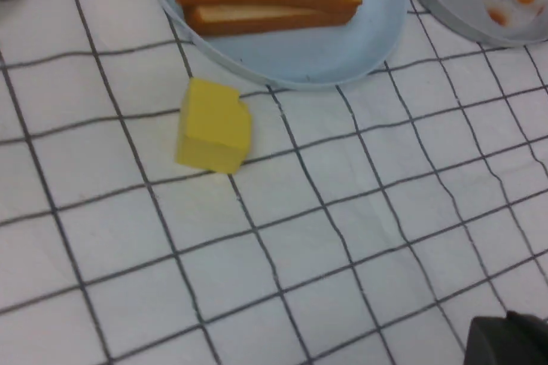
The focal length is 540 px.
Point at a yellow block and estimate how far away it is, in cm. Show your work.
Pixel: (214, 126)
Edges: (207, 170), (223, 86)
Size in pixels = sqrt((223 - 207)**2 + (170 - 86)**2) = 86 px
Physical size ~ 4.7 cm
Distance = focal length * physical size / size in pixels = 540 * 4.7 / 86 = 29.5 cm
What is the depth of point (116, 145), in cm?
29.9
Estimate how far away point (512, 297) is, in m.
0.363
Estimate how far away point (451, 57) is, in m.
0.413
